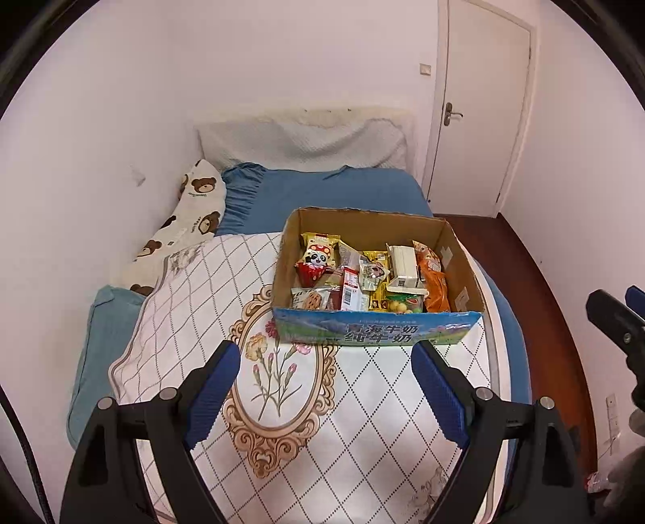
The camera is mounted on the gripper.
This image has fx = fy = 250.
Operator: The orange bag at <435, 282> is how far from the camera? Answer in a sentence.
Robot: Relative to the camera, the orange bag at <435, 282> sits at a depth of 415 mm.
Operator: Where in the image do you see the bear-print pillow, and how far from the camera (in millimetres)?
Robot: <190, 218>, 1151 mm
